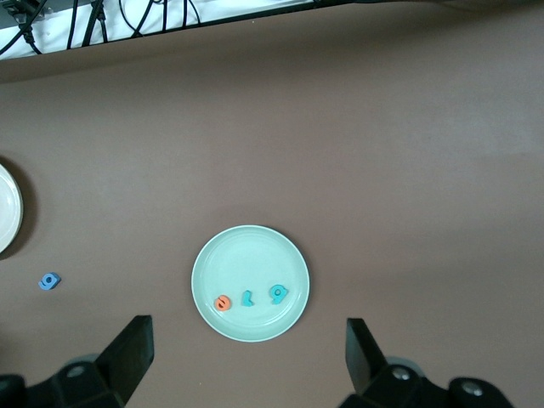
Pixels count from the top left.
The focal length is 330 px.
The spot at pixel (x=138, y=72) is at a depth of 0.57 m.
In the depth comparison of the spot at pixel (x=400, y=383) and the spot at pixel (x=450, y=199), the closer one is the spot at pixel (x=400, y=383).
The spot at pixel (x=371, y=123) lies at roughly 0.55 m from the camera.
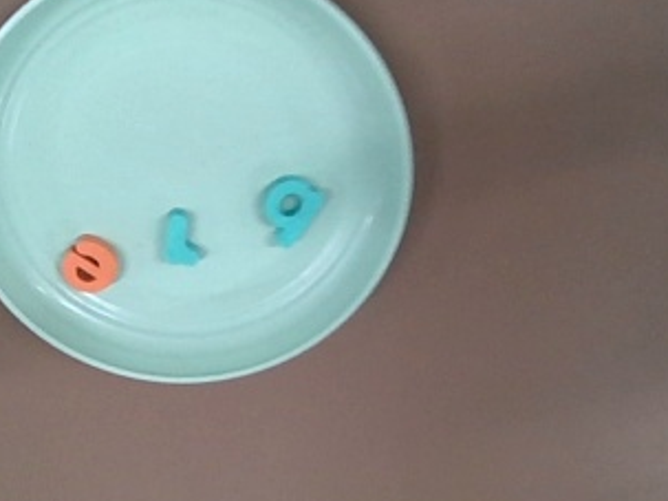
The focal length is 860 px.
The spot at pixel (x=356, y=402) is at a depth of 0.46 m.
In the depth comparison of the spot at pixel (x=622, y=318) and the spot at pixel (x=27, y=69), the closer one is the spot at pixel (x=27, y=69).
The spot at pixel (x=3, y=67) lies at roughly 0.34 m from the camera.
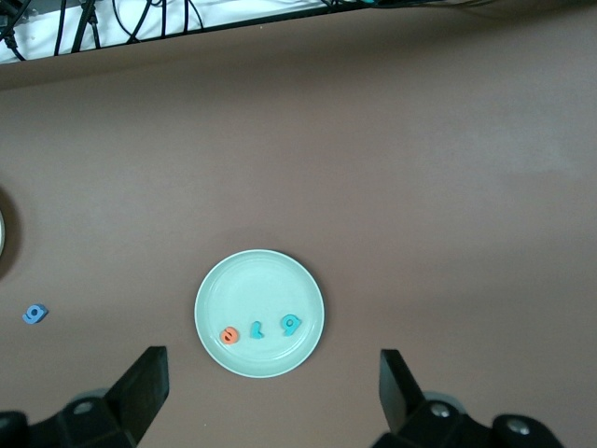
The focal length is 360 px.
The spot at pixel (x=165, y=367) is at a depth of 0.15 m.
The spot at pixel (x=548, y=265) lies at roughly 0.56 m from the camera.
